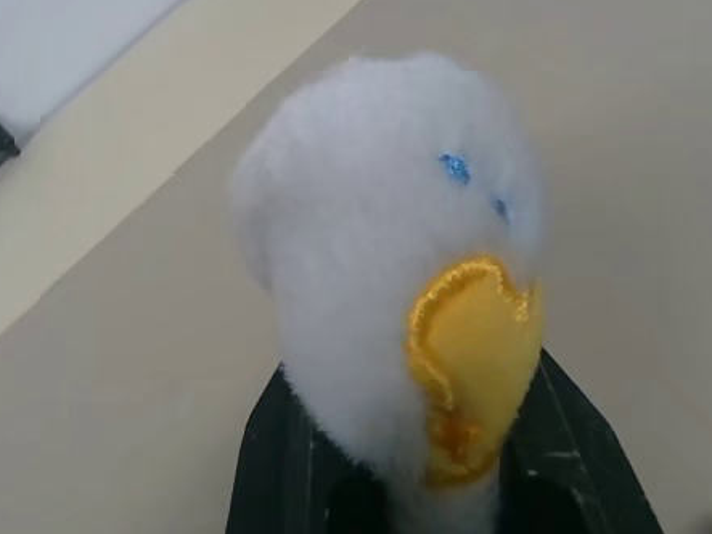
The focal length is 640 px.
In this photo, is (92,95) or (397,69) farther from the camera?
(92,95)

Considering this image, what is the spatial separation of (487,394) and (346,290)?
0.017 metres

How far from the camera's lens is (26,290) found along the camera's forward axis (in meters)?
0.348

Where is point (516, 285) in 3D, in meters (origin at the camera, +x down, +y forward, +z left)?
(0.002, 0.064, -0.016)

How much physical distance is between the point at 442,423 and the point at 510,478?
0.011m

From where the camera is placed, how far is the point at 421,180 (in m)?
0.063

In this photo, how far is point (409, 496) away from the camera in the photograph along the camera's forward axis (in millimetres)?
64

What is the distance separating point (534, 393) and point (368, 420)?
2.3 centimetres

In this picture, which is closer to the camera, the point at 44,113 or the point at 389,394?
the point at 389,394

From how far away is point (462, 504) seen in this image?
0.213ft

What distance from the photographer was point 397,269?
6.0 cm

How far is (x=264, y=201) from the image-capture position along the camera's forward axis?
2.65 inches

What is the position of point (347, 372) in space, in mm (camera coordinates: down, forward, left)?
(10, 61, 1)

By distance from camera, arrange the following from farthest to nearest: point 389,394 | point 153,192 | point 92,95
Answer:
point 92,95 → point 153,192 → point 389,394

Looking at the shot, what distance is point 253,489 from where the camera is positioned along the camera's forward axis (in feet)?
0.198

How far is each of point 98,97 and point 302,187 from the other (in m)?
0.473

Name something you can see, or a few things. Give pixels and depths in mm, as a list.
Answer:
- white plush toy (381, 221): 62 mm

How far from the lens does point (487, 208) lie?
0.066 meters
